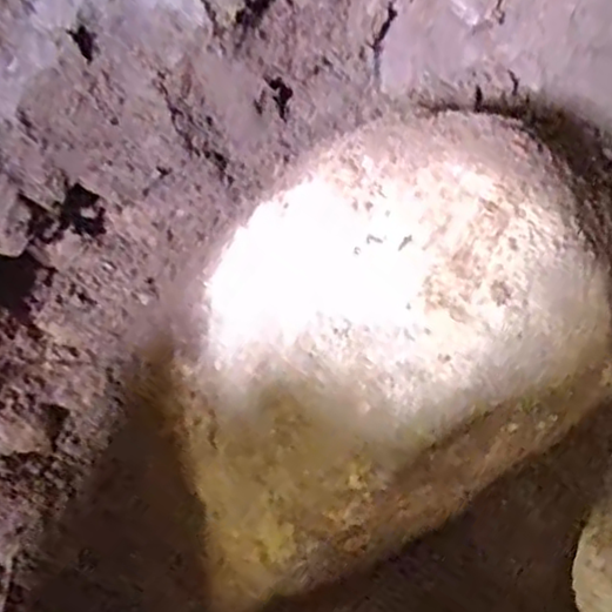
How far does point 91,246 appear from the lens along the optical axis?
1.982ft

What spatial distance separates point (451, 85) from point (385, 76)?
0.141 ft

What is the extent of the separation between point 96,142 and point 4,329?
0.151 metres

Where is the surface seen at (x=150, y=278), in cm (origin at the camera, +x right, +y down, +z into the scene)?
(-10.5, -1.4, 59.5)

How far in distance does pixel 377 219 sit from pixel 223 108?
0.152m

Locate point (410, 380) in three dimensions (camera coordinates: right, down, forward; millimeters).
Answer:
(53, 37, 385)

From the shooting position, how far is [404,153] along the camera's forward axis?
437mm

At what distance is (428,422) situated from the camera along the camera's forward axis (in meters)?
0.388

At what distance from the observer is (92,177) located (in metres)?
0.536

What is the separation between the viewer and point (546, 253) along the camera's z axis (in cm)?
38.7

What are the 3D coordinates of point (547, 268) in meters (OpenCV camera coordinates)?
(0.122, -0.019, 0.386)

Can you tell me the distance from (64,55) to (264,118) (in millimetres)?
119

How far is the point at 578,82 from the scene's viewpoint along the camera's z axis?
19.12 inches

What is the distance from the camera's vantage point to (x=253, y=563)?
18.91 inches

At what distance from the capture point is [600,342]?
1.282 feet

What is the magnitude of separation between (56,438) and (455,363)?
0.328m

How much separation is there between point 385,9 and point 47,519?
0.402m

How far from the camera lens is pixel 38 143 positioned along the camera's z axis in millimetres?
503
